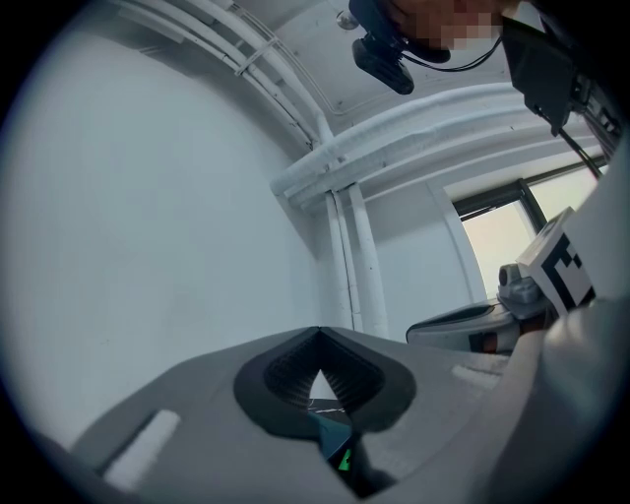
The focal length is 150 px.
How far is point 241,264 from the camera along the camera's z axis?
0.660 meters

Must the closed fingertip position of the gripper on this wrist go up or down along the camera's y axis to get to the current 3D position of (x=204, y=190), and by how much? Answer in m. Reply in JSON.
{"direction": "up", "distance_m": 0.341}

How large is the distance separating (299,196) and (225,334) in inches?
39.64

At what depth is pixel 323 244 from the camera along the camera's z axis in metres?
1.260

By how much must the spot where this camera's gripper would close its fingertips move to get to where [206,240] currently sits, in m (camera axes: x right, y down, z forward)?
(-0.465, -0.104, 0.425)

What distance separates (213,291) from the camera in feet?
1.677

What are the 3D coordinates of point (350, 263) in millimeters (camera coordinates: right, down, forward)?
(207, 63, 857)

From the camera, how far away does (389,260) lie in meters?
0.925

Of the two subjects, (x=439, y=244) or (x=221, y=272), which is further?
(x=439, y=244)

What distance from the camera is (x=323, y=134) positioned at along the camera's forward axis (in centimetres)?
87.2

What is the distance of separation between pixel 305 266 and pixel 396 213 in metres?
0.771

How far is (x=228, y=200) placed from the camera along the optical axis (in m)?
0.672

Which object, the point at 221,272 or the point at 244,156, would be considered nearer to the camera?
the point at 221,272

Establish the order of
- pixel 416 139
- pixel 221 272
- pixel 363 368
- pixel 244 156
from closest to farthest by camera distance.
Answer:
pixel 363 368, pixel 221 272, pixel 416 139, pixel 244 156

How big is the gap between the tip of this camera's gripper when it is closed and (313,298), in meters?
1.004

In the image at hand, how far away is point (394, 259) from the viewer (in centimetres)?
90.9

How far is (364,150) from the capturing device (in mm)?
833

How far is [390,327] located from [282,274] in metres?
0.751

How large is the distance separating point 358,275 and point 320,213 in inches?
29.52

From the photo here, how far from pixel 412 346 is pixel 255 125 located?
1.585 metres

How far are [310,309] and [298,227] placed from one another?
2.061 feet

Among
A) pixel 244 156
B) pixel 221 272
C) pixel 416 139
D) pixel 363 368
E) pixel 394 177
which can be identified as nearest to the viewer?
pixel 363 368

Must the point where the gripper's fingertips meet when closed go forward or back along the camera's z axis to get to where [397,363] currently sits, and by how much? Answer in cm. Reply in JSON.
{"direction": "back", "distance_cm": 5.7}

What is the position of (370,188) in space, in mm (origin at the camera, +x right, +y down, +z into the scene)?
(453, -533, 1129)

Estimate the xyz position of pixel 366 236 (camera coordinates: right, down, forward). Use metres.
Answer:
(0.300, -0.094, 0.844)

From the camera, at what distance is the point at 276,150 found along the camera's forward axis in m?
1.174

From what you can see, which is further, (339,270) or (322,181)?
(322,181)
